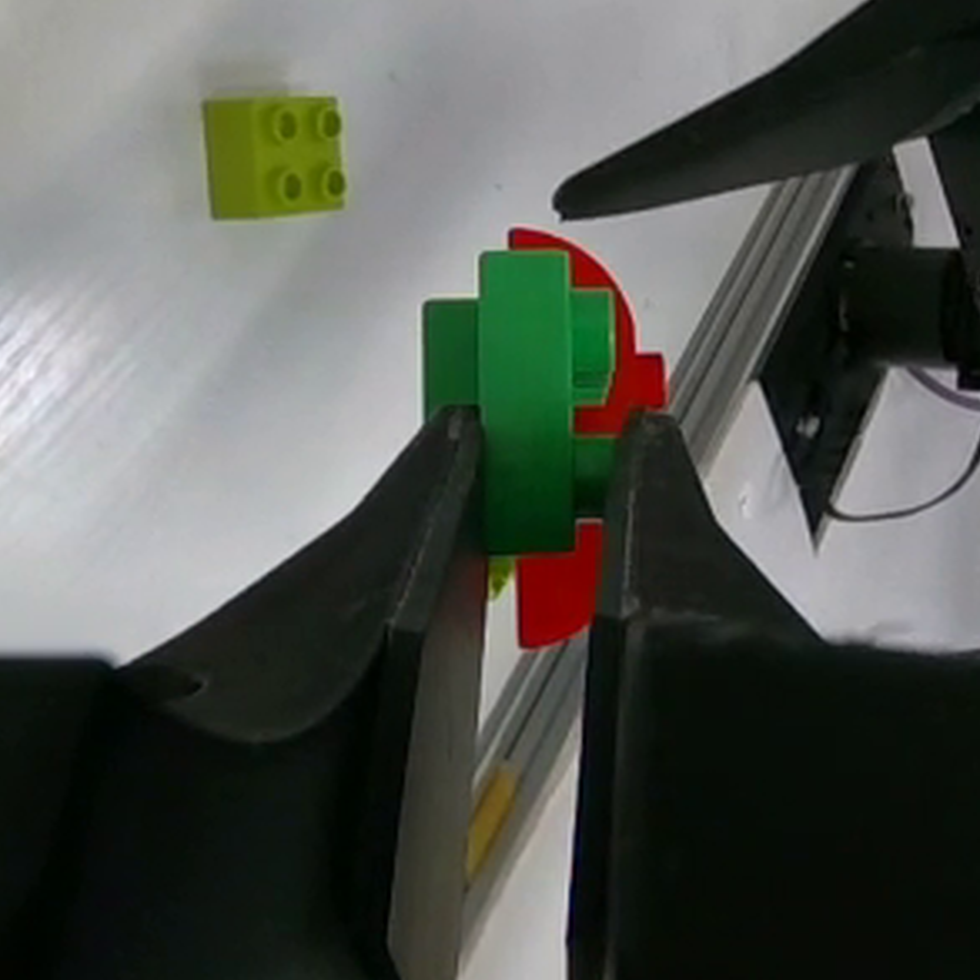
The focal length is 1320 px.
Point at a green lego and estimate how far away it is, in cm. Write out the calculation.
Position in the image: (275, 155)
Edge pixels: (210, 161), (340, 153)
Apparent size = √((340 − 210)² + (161 − 153)²) = 130 px
Real size ≈ 3.5 cm
Depth = focal length × real size / apparent size = 1320 × 3.5 / 130 = 35.5 cm
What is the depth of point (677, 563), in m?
0.098
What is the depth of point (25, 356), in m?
0.305
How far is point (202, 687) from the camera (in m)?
0.074
